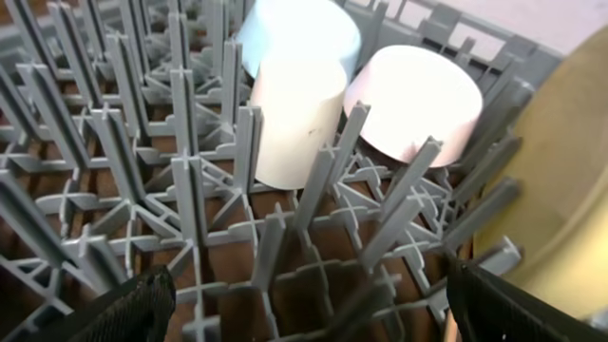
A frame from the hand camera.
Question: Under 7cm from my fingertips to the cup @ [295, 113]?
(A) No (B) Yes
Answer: (A)

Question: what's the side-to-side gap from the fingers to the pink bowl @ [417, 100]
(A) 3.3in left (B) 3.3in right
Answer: (B)

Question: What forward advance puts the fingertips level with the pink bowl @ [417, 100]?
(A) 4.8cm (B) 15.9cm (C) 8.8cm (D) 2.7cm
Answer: (B)

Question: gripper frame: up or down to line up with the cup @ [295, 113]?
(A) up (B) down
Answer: (A)

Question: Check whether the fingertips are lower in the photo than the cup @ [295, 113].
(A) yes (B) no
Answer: (A)

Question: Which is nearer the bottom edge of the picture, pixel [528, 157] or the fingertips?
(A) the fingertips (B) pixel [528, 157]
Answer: (A)

